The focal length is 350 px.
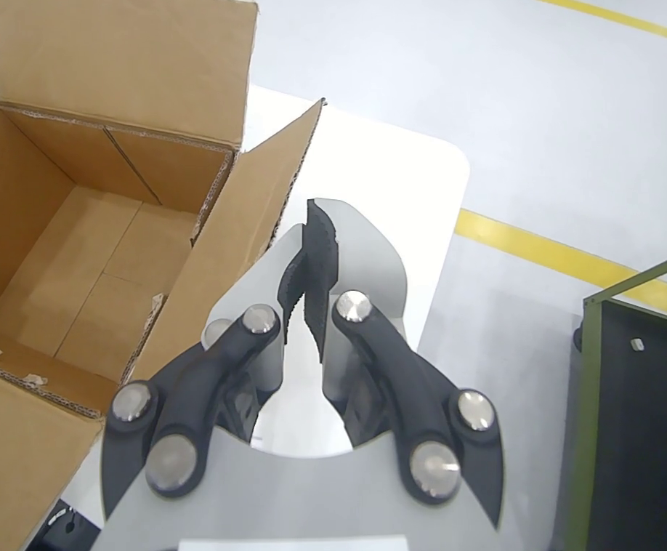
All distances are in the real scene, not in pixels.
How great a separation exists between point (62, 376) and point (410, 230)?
0.405m

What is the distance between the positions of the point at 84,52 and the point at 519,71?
5.316ft

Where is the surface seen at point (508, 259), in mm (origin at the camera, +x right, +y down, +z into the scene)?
(532, -46, 1094)

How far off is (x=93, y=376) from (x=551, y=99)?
1.680 meters

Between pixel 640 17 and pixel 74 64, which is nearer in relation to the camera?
pixel 74 64

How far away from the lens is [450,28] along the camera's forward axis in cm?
145.6

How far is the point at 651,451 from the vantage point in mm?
821

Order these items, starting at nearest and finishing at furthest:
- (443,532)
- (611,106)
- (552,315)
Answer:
(443,532) → (552,315) → (611,106)

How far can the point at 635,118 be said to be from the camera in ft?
4.251

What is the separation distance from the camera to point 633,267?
109.4 centimetres

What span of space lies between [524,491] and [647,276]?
575mm

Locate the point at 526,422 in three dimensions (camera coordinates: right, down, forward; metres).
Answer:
(0.490, 0.376, 0.949)

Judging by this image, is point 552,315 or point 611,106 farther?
point 611,106

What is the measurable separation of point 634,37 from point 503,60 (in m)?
0.732

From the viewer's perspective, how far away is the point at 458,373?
38.84 inches

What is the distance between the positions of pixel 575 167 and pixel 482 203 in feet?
1.312

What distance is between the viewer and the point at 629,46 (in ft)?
4.736

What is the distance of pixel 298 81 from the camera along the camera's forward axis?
4.403 feet

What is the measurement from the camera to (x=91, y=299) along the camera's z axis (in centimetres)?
41.3

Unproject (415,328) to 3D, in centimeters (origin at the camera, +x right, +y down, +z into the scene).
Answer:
(9.2, 6.0, 41.6)

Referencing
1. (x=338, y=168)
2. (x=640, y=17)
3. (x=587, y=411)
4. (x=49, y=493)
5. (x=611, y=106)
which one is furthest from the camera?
(x=640, y=17)

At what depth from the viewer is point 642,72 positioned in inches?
54.61

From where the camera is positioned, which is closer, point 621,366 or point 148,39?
point 148,39
